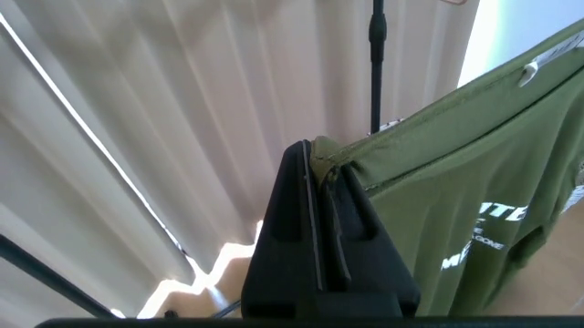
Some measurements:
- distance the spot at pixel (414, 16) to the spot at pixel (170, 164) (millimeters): 929
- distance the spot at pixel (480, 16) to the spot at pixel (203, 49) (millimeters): 1117
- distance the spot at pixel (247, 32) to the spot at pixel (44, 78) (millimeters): 444
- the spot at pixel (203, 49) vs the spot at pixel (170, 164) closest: spot at pixel (203, 49)
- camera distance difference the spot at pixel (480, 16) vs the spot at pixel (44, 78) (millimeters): 593
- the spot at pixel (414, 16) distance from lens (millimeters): 1001
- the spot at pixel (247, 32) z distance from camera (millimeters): 747
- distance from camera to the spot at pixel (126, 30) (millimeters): 610
